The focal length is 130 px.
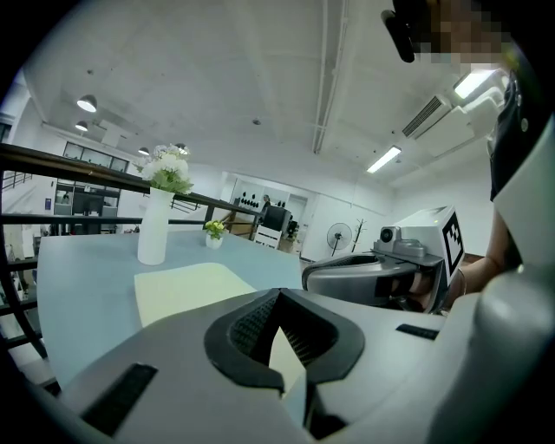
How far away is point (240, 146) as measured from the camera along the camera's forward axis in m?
3.893

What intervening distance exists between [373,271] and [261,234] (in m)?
1.875

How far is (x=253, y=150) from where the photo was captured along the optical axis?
12.643 ft

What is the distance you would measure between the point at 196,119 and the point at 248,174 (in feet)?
9.165

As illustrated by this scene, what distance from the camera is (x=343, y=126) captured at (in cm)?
241.1

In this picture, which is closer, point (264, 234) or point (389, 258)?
point (389, 258)

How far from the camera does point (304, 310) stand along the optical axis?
71 mm

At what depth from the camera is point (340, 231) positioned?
3.533m

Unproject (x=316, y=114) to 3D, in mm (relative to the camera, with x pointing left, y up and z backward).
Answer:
(-871, 2447, -2381)

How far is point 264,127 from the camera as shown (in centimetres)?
330.8

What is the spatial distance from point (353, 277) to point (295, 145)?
4488 mm

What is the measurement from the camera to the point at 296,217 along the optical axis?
15.454ft

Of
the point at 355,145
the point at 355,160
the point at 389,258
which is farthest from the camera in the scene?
the point at 355,160

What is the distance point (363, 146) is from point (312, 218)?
2452 mm

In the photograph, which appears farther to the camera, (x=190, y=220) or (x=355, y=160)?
(x=355, y=160)

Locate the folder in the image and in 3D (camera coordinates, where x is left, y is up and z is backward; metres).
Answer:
[187, 286], at (0.219, -0.155, -0.265)

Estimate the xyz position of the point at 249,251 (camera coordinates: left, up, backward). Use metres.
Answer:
(0.184, -0.182, -0.839)

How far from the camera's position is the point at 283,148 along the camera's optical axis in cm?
378.8
